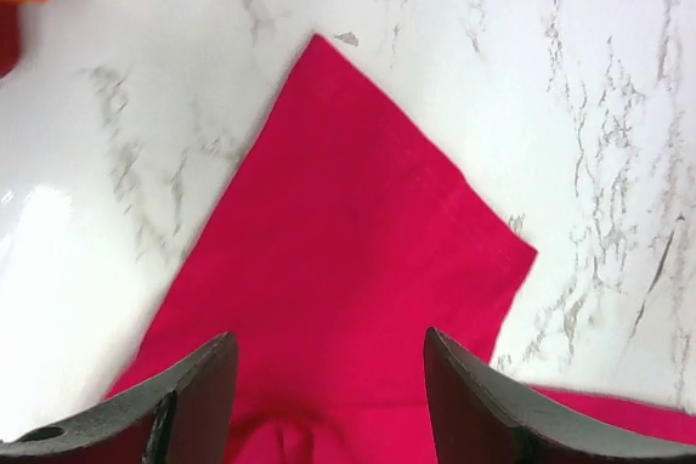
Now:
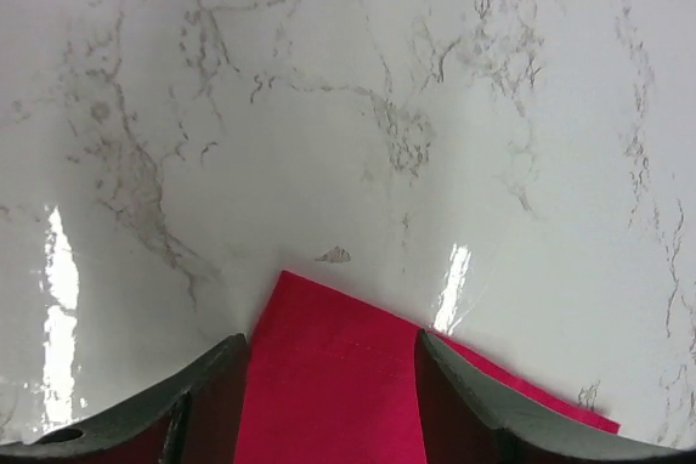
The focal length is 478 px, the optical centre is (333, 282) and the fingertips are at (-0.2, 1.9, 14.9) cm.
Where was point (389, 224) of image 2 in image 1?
[385, 28]
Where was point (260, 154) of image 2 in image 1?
out of view
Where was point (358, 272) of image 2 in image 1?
[362, 56]
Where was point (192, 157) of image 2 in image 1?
out of view
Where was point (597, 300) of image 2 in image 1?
[524, 143]
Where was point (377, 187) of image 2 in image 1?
out of view
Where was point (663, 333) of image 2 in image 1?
[573, 192]
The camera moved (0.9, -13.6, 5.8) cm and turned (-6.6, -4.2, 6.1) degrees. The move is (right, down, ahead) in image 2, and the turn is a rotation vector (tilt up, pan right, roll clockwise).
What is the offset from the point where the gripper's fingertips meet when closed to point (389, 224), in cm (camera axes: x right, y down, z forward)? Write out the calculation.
Match in image 1: (385, 28)
Lens distortion: small
Corrected for the turn = (385, 28) rotated by (6.6, 4.2, -6.1) degrees = (393, -57)
Parallax in y = -57 − 224 = -281 px
Pixels from centre = -57 − 282 = -339 px
Depth = (focal length × move down − pixels from centre × move ahead) ÷ parallax = (478 × (-13.6) − (-339) × 5.8) ÷ (-281) = (-6500.8 − (-1966.2)) ÷ (-281) = -4534.6 ÷ (-281) = 16.1 cm
Right of the camera = (x − centre x) × depth ÷ focal length = (389 − 333) × 16.1 ÷ 478 = 1.9 cm
Down from the camera = (y − centre y) × depth ÷ focal length = (224 − 282) × 16.1 ÷ 478 = -2.0 cm
From the fingertips = (right, down, depth) − fingertips = (1.9, -2.0, 16.1) − (-0.2, 1.9, 14.9) = (2.1, -3.9, 1.2) cm
Between the fingers? no
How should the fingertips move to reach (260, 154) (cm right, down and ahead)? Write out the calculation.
Match in image 1: out of view, so can't triangulate
Depth ≈ 13.7 cm
Right of the camera = (x − centre x) × depth ÷ focal length = (260 − 333) × 13.7 ÷ 478 = -2.1 cm
Down from the camera = (y − centre y) × depth ÷ focal length = (154 − 282) × 13.7 ÷ 478 = -3.7 cm
From the fingertips = (right, down, depth) − fingertips = (-2.1, -3.7, 13.7) − (-0.2, 1.9, 14.9) = (-1.9, -5.6, -1.2) cm
Between the fingers? no
